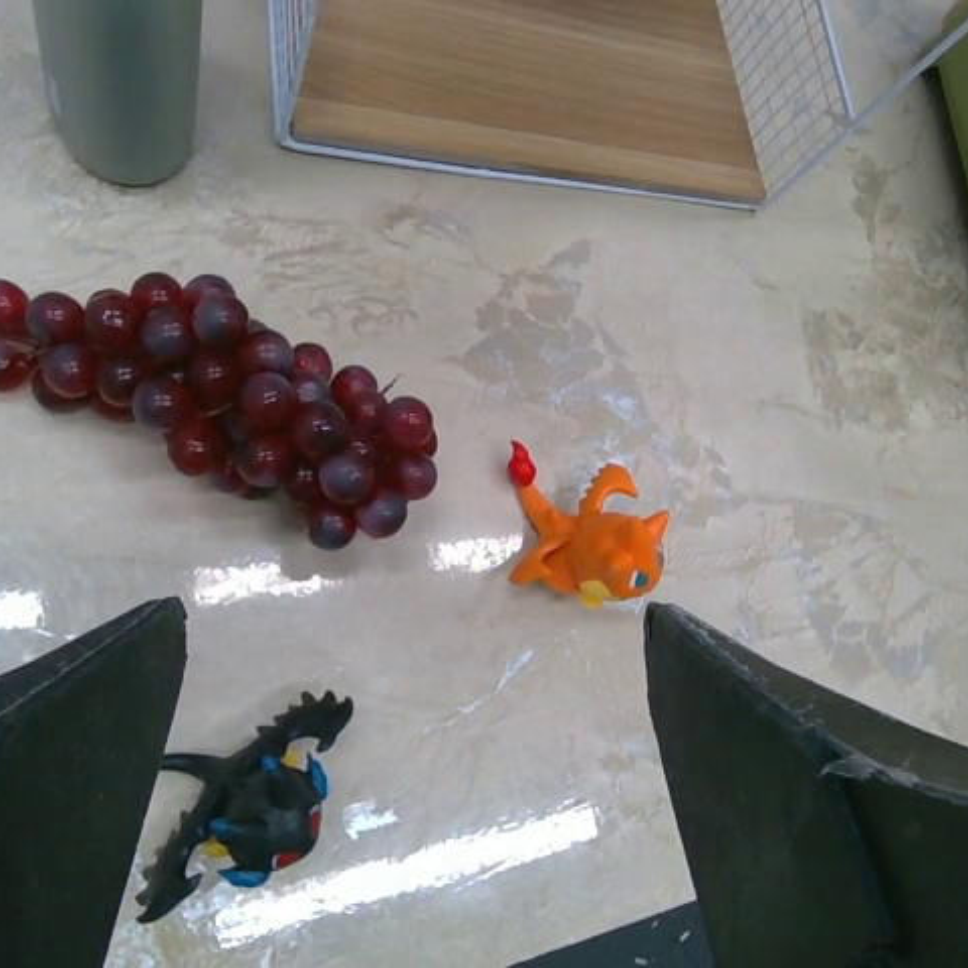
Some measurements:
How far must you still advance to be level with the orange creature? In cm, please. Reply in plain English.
It's 12.0 centimeters.
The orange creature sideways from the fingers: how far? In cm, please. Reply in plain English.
Just about 6.8 centimeters to the right.
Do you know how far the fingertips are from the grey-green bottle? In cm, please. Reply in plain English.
That's about 25.6 centimeters.
